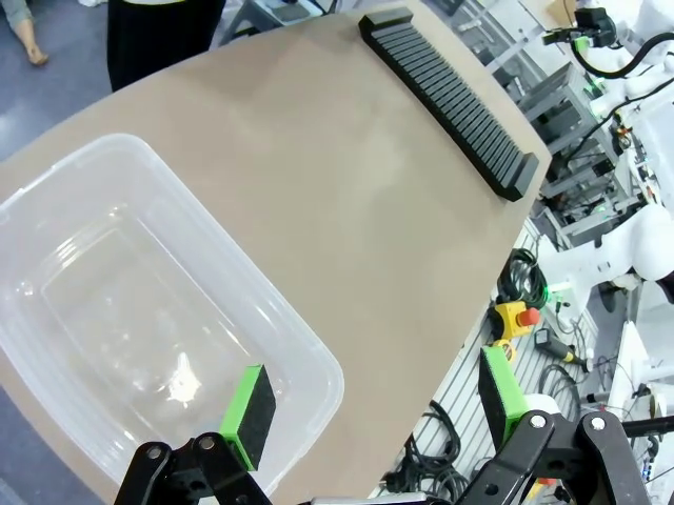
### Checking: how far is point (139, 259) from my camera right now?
The depth is 0.374 m.

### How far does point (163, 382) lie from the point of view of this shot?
Estimated at 0.349 m.

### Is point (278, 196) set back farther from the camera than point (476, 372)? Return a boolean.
False

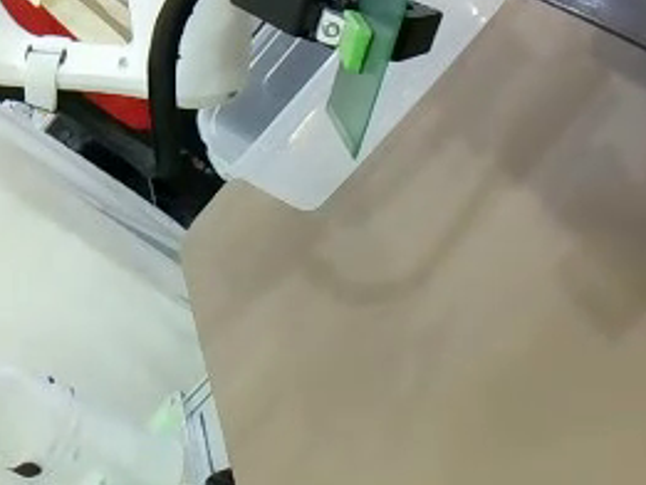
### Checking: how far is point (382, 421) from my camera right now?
The depth is 0.616 m.

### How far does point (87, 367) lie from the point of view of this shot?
Estimated at 2.153 m.

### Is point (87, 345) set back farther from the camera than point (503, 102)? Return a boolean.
True

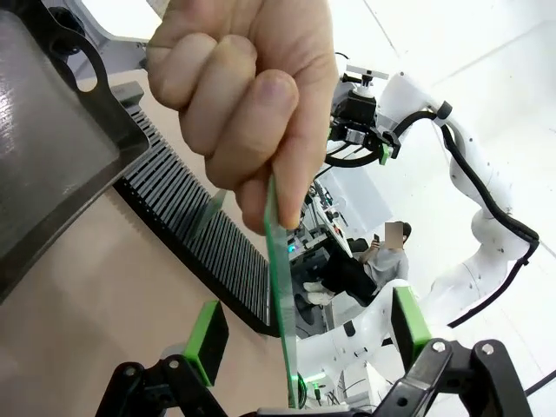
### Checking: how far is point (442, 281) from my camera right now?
The depth is 0.692 m.

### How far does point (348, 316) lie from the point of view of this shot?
Estimated at 3.764 m.

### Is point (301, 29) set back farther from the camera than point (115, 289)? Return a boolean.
False

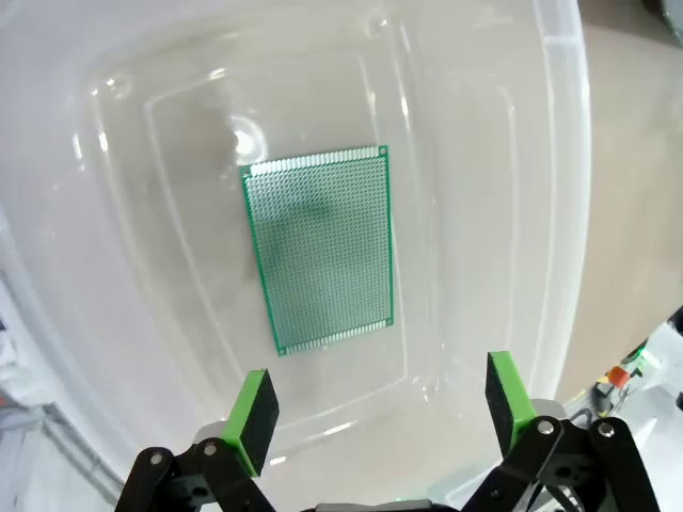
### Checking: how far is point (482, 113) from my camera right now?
The depth is 0.166 m.

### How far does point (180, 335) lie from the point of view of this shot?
Estimated at 0.210 m.

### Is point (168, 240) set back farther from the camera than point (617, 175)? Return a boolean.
False

